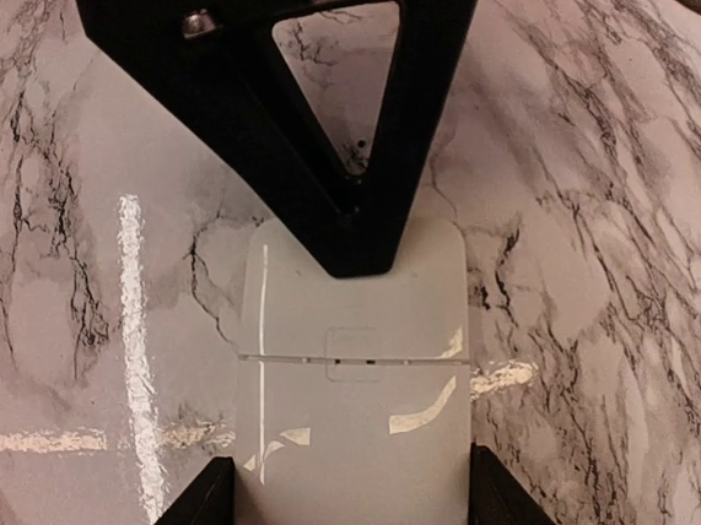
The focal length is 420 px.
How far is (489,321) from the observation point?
0.117 meters

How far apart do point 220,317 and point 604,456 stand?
4.83 inches

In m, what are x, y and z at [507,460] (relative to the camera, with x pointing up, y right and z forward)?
(-0.055, 0.044, 0.104)

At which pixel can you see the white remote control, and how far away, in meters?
(349,425), 0.089 meters

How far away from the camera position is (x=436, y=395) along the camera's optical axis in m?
0.092

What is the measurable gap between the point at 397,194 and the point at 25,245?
4.87 inches

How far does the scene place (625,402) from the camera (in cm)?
11.1

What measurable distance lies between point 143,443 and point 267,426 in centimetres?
4.1

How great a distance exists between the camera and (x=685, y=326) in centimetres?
12.0

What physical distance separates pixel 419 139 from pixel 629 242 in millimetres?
106

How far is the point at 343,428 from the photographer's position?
0.290ft

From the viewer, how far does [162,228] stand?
119mm

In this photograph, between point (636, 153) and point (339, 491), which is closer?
point (339, 491)

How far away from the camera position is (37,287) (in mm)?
110

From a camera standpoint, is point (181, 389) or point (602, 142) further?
point (602, 142)

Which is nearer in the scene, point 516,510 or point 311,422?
point 516,510

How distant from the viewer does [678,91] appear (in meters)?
0.163

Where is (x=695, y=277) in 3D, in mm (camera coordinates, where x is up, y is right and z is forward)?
(-6, 135, 127)
